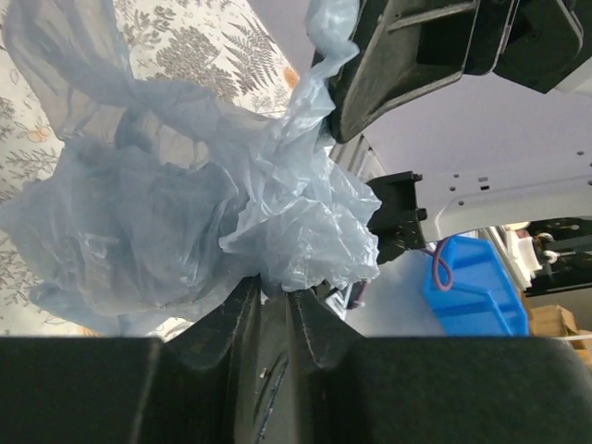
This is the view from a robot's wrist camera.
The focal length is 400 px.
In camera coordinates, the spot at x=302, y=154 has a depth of 11.5 centimetres.
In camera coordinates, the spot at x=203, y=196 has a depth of 14.3 centimetres.
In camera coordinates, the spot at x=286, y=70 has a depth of 61.4 centimetres.
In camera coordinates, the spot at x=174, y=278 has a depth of 14.3 centimetres.
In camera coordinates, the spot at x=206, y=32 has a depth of 48.8 centimetres.
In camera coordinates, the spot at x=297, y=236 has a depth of 13.1 centimetres.
